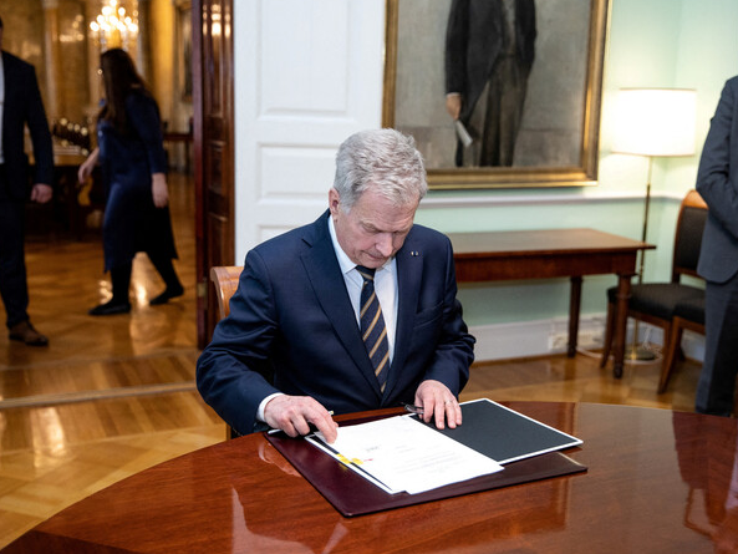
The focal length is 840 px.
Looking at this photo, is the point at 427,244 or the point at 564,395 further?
the point at 564,395

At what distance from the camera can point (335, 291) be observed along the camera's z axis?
1838 millimetres

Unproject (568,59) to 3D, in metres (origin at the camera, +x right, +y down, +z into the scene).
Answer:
(1.16, -1.27, 4.85)

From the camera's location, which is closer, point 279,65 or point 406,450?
point 406,450

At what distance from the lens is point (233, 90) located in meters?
4.01

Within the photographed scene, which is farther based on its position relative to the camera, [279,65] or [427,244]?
[279,65]

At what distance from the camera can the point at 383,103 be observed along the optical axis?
4436mm

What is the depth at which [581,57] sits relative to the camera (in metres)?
4.87

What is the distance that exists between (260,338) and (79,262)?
611 cm

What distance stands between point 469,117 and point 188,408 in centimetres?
219

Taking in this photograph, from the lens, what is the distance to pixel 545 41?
4.77 metres

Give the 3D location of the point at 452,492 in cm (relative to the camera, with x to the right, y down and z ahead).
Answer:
(13, 34, 133)

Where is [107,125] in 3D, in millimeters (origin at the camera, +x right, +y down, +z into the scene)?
(-1662, -966, 5377)

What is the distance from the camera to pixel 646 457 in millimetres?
1521

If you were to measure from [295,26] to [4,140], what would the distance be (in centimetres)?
190

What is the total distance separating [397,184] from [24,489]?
2.12 m

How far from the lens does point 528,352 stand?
5100mm

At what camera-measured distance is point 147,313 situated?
5.75m

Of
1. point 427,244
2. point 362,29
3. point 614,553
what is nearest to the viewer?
point 614,553

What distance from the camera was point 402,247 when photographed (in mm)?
1982

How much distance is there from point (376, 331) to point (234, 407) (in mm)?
371

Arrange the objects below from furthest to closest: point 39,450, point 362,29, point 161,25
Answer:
point 161,25, point 362,29, point 39,450

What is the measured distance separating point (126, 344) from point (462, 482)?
3946mm
